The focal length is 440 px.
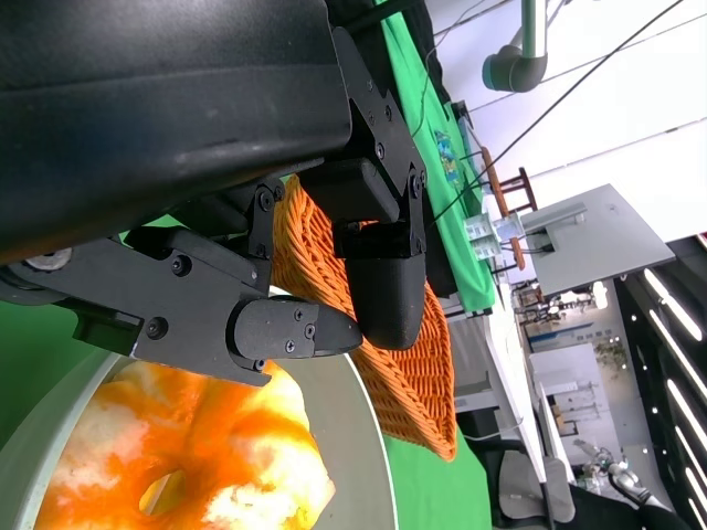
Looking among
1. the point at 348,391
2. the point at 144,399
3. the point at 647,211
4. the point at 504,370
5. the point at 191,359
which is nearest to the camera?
the point at 191,359

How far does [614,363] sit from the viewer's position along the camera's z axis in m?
4.907

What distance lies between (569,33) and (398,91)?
126.7 centimetres

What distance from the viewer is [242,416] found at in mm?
166

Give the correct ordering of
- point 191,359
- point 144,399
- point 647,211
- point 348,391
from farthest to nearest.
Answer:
point 647,211 → point 348,391 → point 144,399 → point 191,359

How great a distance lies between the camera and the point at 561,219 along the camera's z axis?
1.508m

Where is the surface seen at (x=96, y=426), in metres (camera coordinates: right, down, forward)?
(-0.093, 0.056, 0.150)

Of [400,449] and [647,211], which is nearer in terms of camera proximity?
[400,449]

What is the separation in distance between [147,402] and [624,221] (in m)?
1.545

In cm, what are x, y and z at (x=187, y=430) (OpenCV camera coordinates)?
(-6.7, 6.3, 16.4)

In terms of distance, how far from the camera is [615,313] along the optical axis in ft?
16.080

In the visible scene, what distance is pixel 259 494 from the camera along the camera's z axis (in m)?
0.152

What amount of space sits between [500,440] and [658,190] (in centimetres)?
141.0

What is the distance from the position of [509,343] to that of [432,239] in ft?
2.146

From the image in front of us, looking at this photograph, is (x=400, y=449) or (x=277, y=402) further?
(x=400, y=449)

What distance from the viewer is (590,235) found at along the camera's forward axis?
55.13 inches

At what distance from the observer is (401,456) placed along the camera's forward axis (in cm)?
51.6

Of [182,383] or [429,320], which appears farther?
[429,320]

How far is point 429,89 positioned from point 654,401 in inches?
199.25

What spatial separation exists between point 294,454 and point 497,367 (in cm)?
106.5

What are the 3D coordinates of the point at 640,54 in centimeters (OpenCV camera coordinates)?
(110.2, -83.7, 168.6)

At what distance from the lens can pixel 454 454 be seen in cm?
39.4

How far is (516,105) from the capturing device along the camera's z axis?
1.876m
